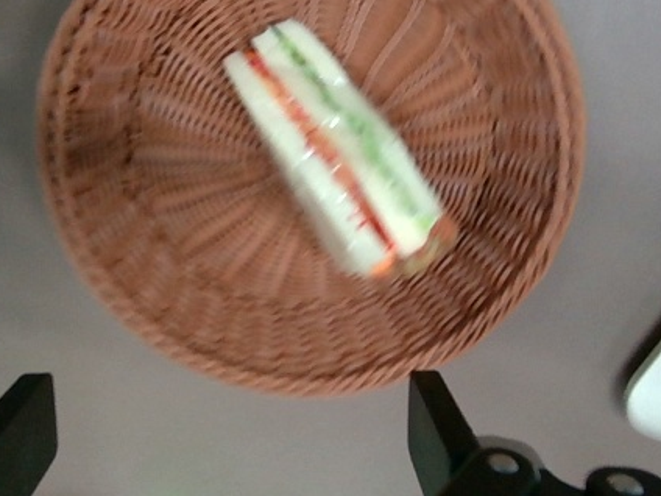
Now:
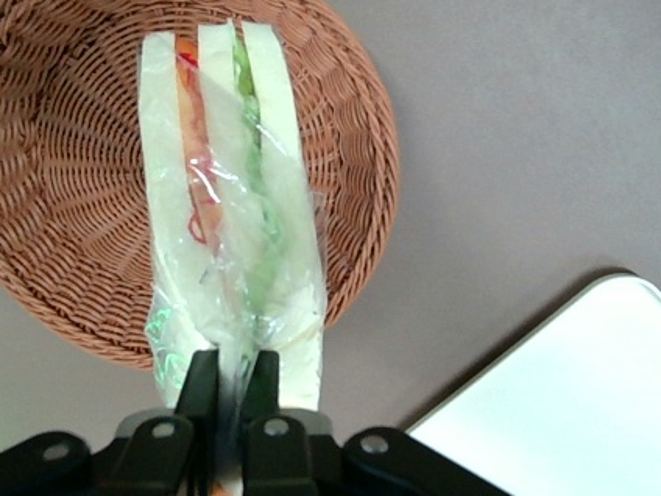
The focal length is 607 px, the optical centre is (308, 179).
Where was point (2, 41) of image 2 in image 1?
[73, 81]
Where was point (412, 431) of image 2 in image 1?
[647, 366]
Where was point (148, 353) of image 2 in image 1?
[340, 375]
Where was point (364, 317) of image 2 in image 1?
[558, 258]
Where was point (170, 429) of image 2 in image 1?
on the gripper
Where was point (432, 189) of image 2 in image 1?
[602, 86]
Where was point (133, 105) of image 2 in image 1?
[235, 105]
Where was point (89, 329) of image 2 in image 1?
[267, 369]
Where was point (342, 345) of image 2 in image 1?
[540, 296]
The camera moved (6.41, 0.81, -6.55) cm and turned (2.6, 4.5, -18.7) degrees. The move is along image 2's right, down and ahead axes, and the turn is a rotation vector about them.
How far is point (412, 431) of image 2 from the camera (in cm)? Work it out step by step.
Match in image 1: (647, 366)
Lens distortion: small
With the camera's turn undone = (647, 366) rotated by (-2.6, -4.5, 18.7) degrees = (514, 479)
Disparity in x = 514 - 412 = 102 px
Pixels from centre = 514 - 308 = 206 px
Depth = (focal length × move right - pixels from centre × move ahead) / disparity = (607 × 6.41 - 206 × (-6.55)) / 102 = (3890.87 - (-1349.3)) / 102 = 5240.17 / 102 = 51.4 cm
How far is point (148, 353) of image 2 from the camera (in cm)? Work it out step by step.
Match in image 1: (340, 375)
Lens distortion: small
With the camera's turn undone = (340, 375) rotated by (-2.6, -4.5, 18.7) degrees = (223, 398)
Disparity in x = 223 - 148 = 75 px
Pixels from centre = 223 - 308 = -85 px
Depth = (focal length × move right - pixels from centre × move ahead) / disparity = (607 × 6.41 - (-85) × (-6.55)) / 75 = (3890.87 - 556.75) / 75 = 3334.12 / 75 = 44.5 cm
